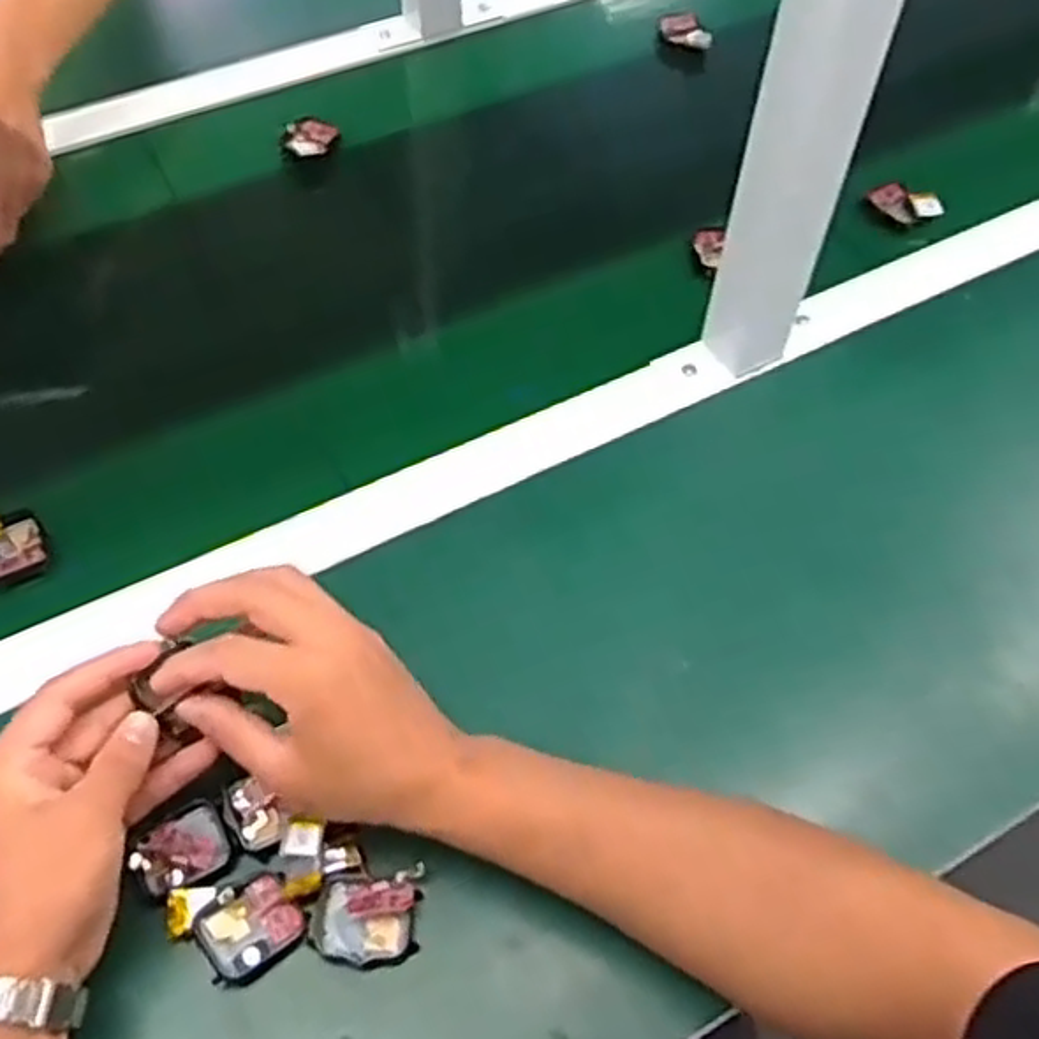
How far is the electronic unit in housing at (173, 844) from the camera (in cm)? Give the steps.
Endpoints: (135, 878), (225, 828)
Real span ~ 4.9 cm
Span in pixels = sqrt((225 - 135)**2 + (878 - 828)**2) = 103 px
Focal length ~ 1040 px
Distance = focal length * real span / span in pixels = 1040 * 4.9 / 103 = 49.5 cm
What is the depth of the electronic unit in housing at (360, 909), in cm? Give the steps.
Endpoints: (311, 916), (414, 916)
Real span ~ 4.8 cm
Span in pixels = 414 - 311 = 103 px
Distance = focal length * real span / span in pixels = 1040 * 4.8 / 103 = 48.5 cm
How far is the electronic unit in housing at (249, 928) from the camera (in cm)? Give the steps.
Endpoints: (213, 970), (300, 905)
Real span ~ 5.0 cm
Span in pixels = sqrt((300 - 213)**2 + (970 - 905)**2) = 109 px
Distance = focal length * real span / span in pixels = 1040 * 5.0 / 109 = 47.7 cm
